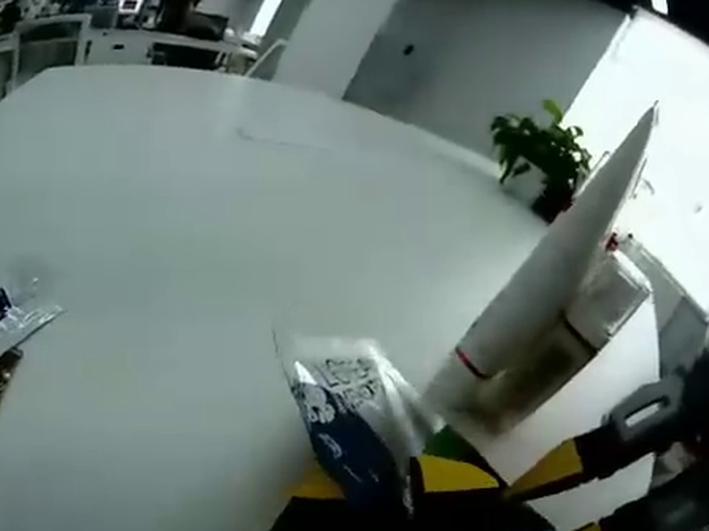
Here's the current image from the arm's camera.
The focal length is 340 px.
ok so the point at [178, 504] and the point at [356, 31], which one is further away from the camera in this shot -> The point at [356, 31]
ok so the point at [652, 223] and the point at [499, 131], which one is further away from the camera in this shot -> The point at [652, 223]
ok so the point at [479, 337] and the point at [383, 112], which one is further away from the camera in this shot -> The point at [383, 112]
